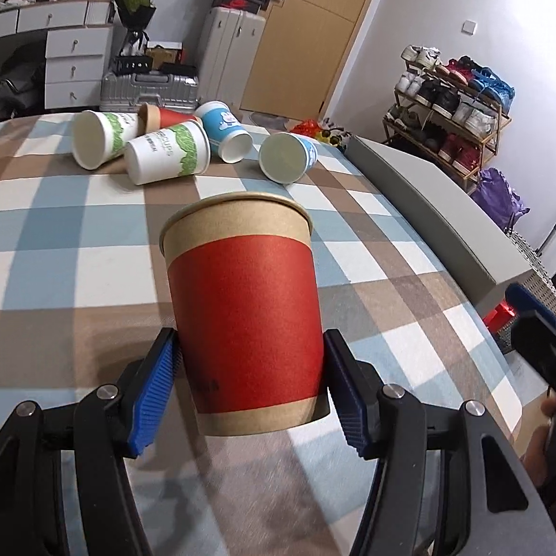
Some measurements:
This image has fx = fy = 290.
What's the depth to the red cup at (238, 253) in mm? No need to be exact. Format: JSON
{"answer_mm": 99}
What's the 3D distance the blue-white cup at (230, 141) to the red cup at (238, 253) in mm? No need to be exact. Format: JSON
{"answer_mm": 312}
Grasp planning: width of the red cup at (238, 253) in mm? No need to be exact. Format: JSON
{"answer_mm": 54}
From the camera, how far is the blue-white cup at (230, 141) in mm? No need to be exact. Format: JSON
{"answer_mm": 368}
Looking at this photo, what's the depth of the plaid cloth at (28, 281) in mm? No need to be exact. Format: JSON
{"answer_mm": 180}
